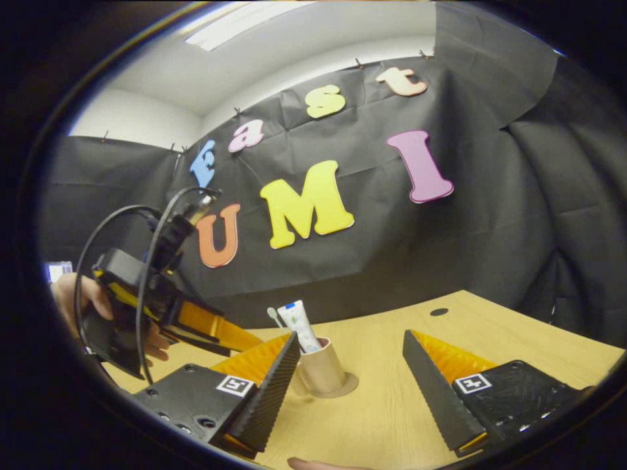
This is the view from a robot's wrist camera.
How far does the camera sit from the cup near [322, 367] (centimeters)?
The camera is 25.2 centimeters from the cup near [322, 367].

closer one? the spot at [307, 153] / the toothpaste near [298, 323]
The toothpaste near [298, 323] is in front.

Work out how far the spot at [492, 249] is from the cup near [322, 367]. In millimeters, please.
I'd say 611 millimeters.

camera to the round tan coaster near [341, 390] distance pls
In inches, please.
It's 10.1 inches away.

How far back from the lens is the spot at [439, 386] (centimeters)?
Looks like 5.6 centimeters.

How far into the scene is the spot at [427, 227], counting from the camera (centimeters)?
I'd estimate 57.8 centimeters.

